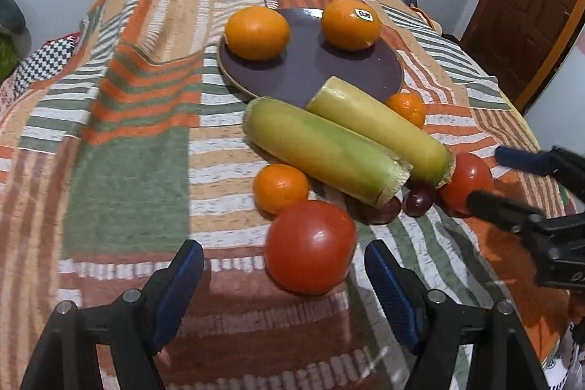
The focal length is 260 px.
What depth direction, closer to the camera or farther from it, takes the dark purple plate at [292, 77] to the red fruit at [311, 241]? closer
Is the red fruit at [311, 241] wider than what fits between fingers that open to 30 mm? yes
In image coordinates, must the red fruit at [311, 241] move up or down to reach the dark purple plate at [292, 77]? up
